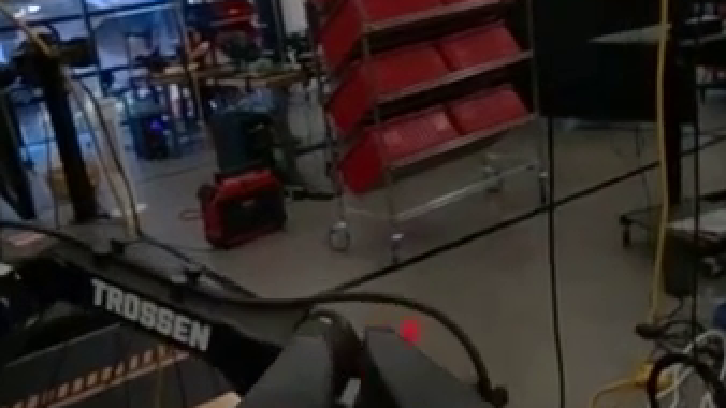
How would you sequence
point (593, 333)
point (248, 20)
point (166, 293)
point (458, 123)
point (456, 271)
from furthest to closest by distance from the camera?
point (248, 20) > point (458, 123) > point (456, 271) > point (593, 333) > point (166, 293)

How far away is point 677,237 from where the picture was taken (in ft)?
10.32

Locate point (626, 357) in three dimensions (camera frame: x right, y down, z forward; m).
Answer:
(0.905, 0.541, 2.563)

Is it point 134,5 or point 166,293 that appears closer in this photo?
point 166,293

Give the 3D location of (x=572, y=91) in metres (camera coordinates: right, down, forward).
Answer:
(1.140, -0.620, 4.129)

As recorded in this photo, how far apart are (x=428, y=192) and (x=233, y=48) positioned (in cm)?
201.1

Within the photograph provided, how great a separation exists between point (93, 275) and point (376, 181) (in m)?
3.20

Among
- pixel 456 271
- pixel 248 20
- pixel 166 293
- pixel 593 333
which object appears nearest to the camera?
pixel 166 293

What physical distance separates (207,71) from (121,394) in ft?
10.38

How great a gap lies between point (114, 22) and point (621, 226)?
12.743ft

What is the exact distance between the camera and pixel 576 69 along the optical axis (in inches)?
156.57

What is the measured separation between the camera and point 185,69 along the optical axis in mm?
5136

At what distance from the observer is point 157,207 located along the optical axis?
4.75 metres

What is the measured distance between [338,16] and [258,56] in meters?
1.79

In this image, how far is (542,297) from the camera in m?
3.08

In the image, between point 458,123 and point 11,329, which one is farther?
point 458,123

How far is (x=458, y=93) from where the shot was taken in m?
3.91

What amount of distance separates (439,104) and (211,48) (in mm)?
2152

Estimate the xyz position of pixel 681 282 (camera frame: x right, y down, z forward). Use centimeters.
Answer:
(125.5, 31.9, 297.5)

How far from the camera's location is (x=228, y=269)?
12.484ft

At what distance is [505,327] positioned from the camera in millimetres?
2863

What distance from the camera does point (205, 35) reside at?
17.079 ft

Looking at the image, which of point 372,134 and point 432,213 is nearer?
point 372,134
